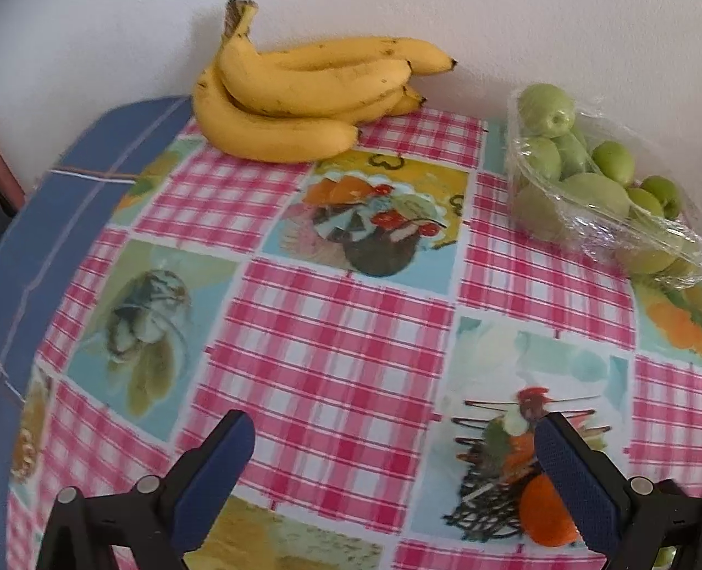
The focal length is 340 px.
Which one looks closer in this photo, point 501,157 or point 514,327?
point 514,327

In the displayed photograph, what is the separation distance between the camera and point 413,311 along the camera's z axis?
7.13 inches

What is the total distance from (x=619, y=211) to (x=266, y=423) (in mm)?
237

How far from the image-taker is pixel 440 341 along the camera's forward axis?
0.172 metres

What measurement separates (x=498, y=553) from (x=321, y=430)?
0.110 m

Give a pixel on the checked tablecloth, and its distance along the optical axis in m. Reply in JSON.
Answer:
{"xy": [330, 345], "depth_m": 0.175}

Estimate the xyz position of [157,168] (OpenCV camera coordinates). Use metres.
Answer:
(-0.188, -0.114, 0.274)

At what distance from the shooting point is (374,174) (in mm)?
241

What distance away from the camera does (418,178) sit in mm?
237

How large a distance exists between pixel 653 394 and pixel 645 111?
24.9 cm

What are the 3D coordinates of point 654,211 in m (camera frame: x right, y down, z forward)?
(0.221, -0.062, 0.172)

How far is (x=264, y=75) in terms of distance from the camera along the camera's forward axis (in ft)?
0.720

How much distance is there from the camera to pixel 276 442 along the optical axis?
152mm

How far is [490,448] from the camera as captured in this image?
14.2 cm

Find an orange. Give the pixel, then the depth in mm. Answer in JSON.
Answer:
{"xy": [546, 515], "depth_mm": 99}

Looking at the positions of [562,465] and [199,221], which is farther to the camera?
[199,221]

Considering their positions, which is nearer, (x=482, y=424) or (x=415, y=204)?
(x=482, y=424)

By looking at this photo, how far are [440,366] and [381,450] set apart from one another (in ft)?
0.171

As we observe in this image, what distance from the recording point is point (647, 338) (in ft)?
0.517
